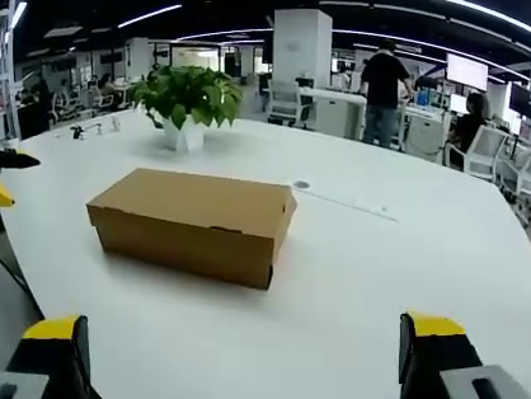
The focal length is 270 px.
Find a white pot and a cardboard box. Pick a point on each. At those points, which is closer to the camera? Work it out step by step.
White pot: at (188, 139), depth ≈ 88.4 cm
Cardboard box: at (208, 225), depth ≈ 33.3 cm
Depths: 33.3 < 88.4
Answer: cardboard box
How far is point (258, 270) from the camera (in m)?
0.342
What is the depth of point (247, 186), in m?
0.437
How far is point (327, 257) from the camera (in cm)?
41.7
